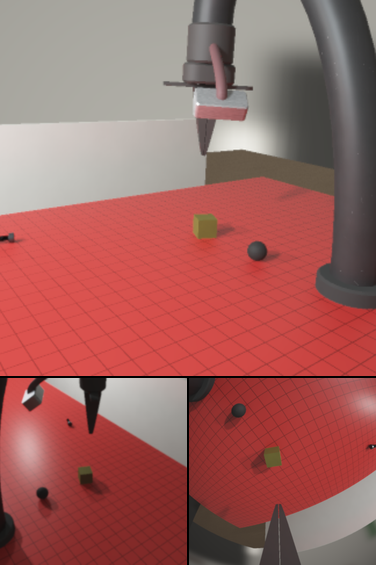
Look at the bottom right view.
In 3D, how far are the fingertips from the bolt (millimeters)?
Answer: 309
